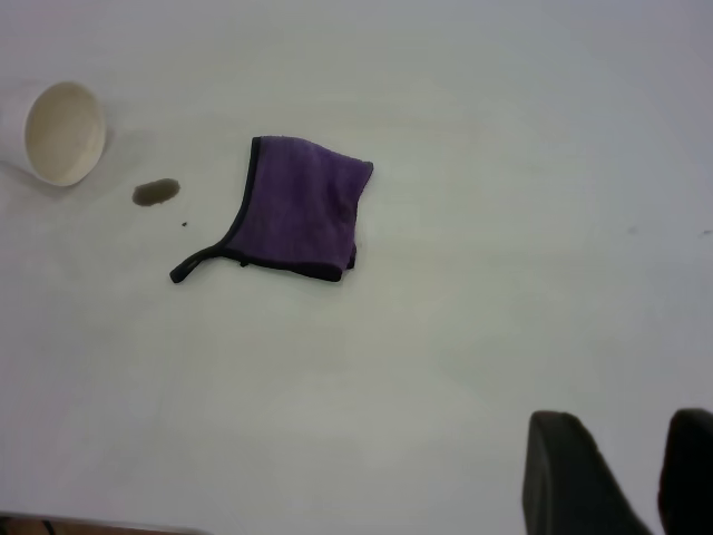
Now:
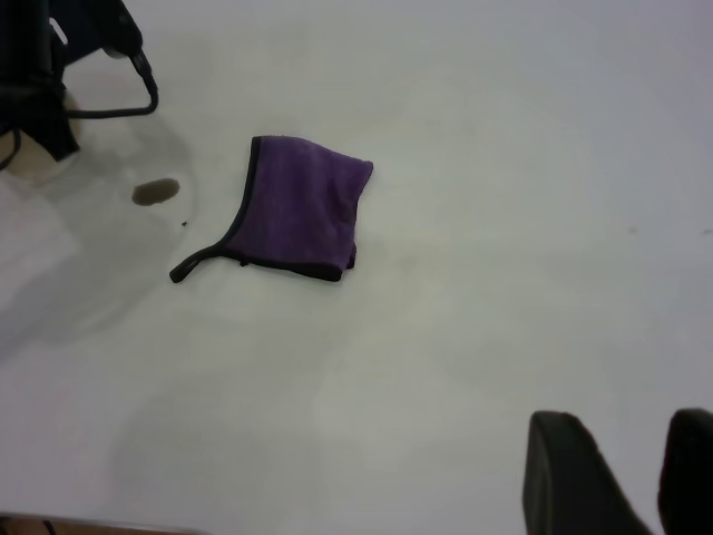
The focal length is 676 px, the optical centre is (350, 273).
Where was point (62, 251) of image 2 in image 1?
[63, 251]
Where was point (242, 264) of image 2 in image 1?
[242, 265]
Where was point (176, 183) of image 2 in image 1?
[176, 183]
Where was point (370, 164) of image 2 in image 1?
[370, 164]
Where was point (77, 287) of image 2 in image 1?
[78, 287]
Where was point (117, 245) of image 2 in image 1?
[118, 245]
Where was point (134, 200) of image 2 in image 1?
[134, 200]
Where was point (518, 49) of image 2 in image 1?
[518, 50]
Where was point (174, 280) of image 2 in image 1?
[174, 280]
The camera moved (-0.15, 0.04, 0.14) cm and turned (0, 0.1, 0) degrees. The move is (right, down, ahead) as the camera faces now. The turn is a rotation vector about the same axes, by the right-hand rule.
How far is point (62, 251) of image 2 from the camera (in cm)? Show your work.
In image 1: (63, 251)
Lens distortion: small
Corrected for the turn = (63, 251) rotated by (0, -0.1, 0) degrees = (62, 251)
Shift in x = 62 - 62 = 0 px, too small to triangulate
Estimated depth ~ 56.7 cm
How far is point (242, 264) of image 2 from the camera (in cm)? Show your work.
In image 1: (242, 265)
Lens distortion: small
Corrected for the turn = (242, 265) rotated by (0, -0.1, 0) degrees = (241, 265)
Shift in x = 241 - 242 = -1 px, too small to triangulate
Estimated depth ~ 55.2 cm
